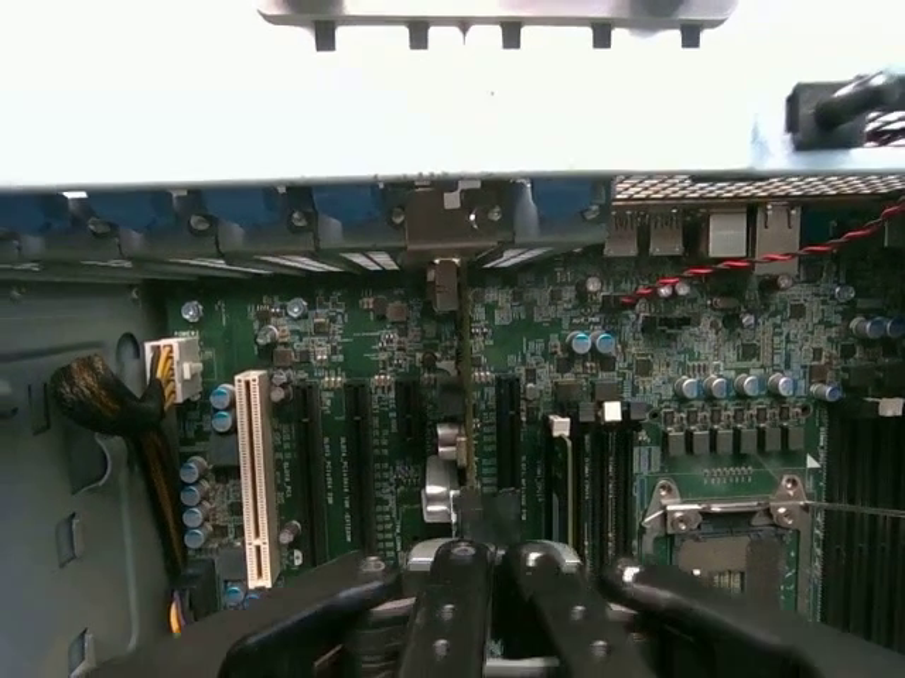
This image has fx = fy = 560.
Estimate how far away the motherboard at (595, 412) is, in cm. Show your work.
True span ≈ 27.3 cm
Edges: (178, 417), (826, 410)
Apparent span = √((826 − 178)² + (417 − 410)²) = 648 px
Distance from the camera = focal length × true span ÷ apparent span = 560 × 27.3 ÷ 648 = 23.6 cm
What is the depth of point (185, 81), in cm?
7.3
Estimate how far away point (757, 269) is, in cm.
20.3
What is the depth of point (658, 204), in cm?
19.4
